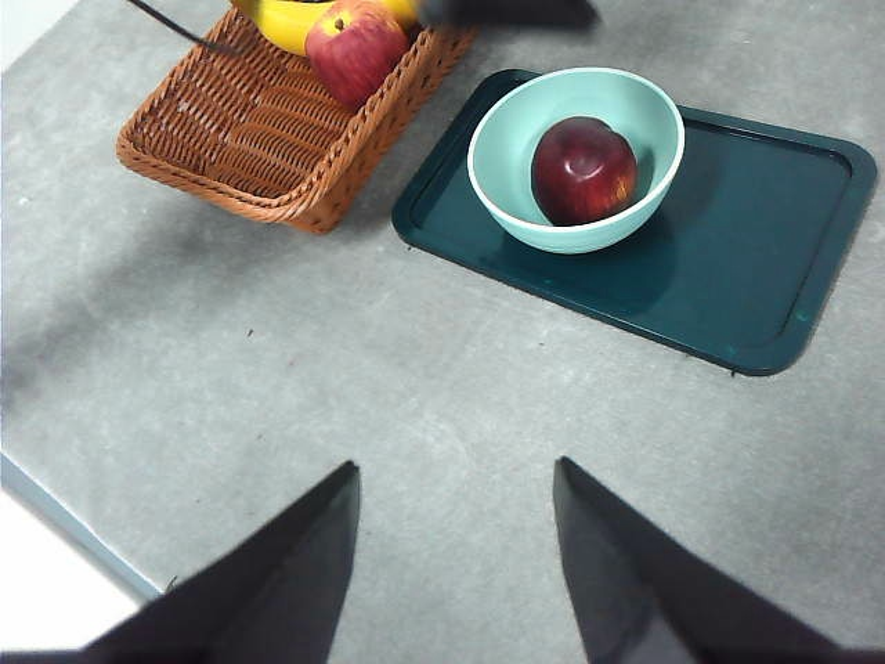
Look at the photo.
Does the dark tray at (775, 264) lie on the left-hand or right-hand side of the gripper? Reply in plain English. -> Relative to the end effector, the dark tray at (775, 264) falls on the right.
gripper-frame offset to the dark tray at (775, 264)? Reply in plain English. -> In the end effector's own frame, reaching the dark tray at (775, 264) takes a move of 18.0cm to the right, 2.1cm down and 23.7cm forward.
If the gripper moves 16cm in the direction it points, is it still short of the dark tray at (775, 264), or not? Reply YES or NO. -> YES
